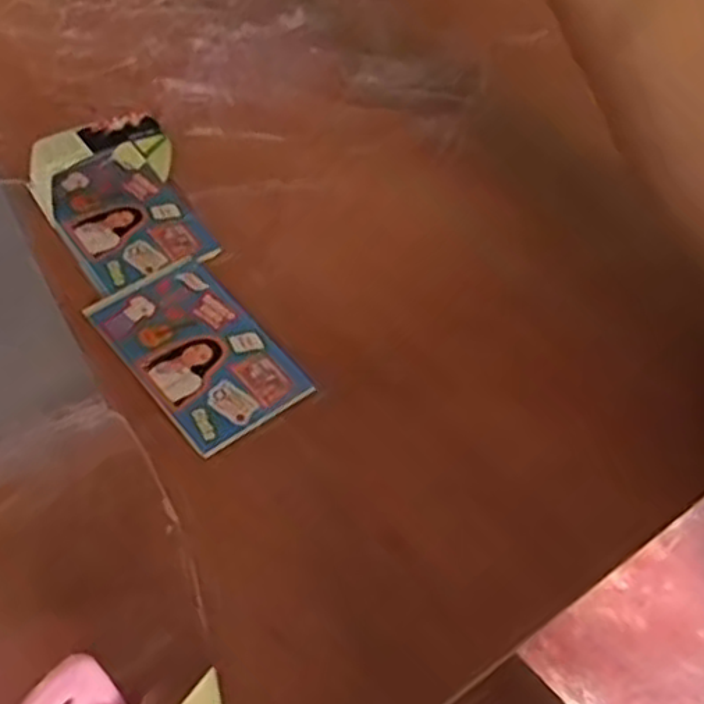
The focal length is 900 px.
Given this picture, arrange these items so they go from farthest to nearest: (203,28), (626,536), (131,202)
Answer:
(203,28) → (131,202) → (626,536)

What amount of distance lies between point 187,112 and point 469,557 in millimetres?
292

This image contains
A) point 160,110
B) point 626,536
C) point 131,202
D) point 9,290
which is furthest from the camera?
point 160,110

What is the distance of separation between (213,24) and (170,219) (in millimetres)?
172

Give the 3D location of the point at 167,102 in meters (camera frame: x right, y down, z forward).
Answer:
(-0.105, -0.140, 0.505)

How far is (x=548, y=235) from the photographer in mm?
466

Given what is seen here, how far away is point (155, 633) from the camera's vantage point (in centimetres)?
31.5

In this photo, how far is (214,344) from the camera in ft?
1.30

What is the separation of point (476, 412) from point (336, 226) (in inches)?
4.80

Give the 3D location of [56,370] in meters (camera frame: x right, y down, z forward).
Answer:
(-0.129, 0.008, 0.378)

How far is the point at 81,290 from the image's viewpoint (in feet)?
1.34

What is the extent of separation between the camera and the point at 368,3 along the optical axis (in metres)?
0.58

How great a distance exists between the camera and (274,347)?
0.40 metres

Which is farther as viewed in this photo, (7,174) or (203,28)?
(203,28)

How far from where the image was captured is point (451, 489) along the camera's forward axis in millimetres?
376

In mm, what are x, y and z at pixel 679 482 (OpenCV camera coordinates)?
(126, 52, 384)

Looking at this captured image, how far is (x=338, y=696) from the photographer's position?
1.031ft

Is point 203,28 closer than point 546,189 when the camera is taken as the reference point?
No

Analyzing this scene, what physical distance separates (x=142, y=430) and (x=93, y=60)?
268 millimetres

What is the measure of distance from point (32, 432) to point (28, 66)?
257 millimetres

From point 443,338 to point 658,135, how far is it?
0.390 feet

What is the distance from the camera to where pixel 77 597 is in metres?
0.31

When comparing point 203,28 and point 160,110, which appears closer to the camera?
point 160,110
